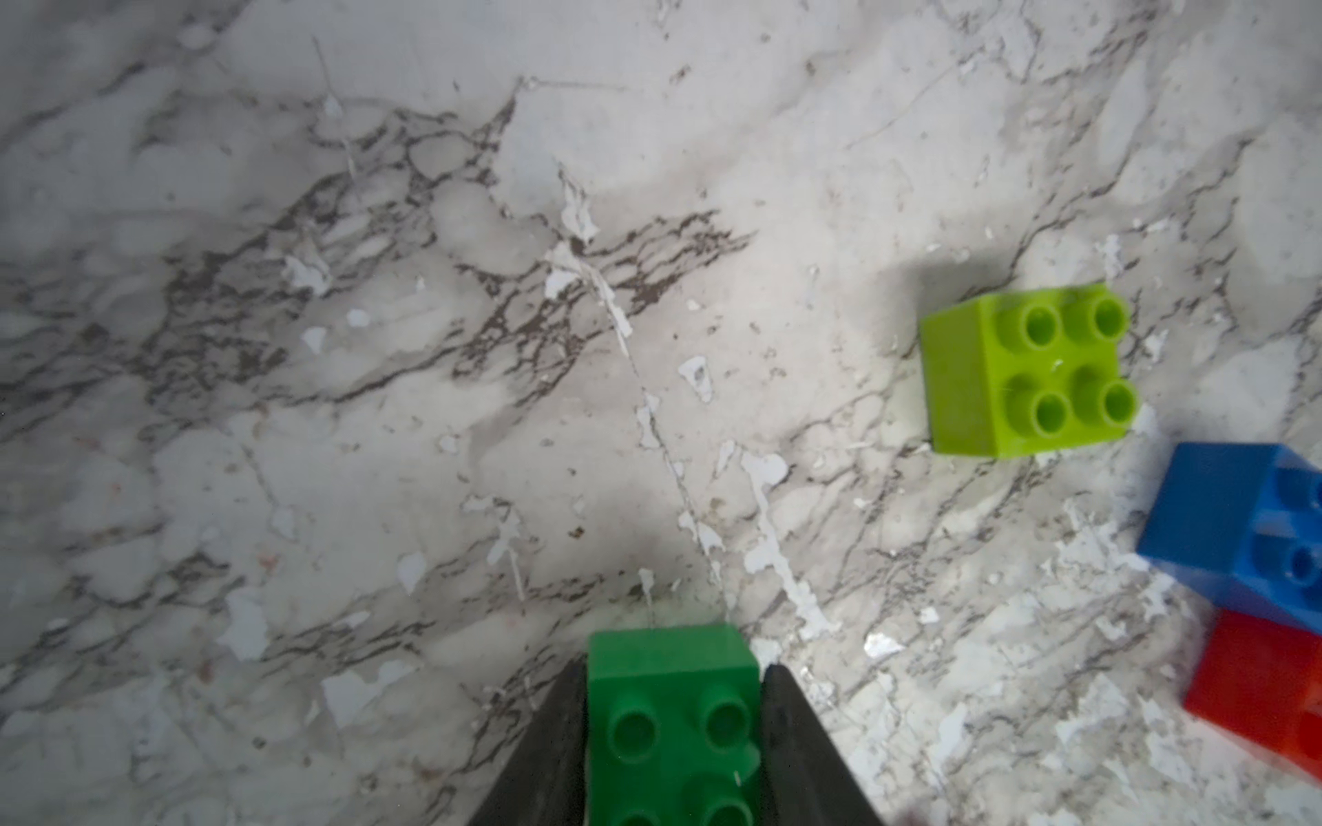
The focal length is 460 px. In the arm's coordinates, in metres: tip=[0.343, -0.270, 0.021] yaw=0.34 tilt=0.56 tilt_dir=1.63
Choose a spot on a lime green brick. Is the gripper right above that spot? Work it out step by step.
Lime green brick: at (1021, 365)
Going straight down, the gripper lands at: (667, 683)
Gap right in the picture: about 0.071 m
Gap up in the picture: about 0.061 m
Picture right, in the arm's axes = (cos(yaw), sin(yaw)) = (cos(0.34), sin(0.34)) = (0.943, 0.333)
Picture up, in the arm's axes = (-sin(yaw), cos(yaw)) = (-0.333, 0.943)
Move = gap right * picture right + gap up * picture up = 0.071 * (0.943, 0.333) + 0.061 * (-0.333, 0.943) = (0.047, 0.081) m
Target = tip + move = (0.343, -0.270) + (0.047, 0.081) = (0.390, -0.189) m
Length of the move = sqrt(0.047^2 + 0.081^2) = 0.094 m
Lined up (within 0.02 m)? 0.094 >= 0.02, so no
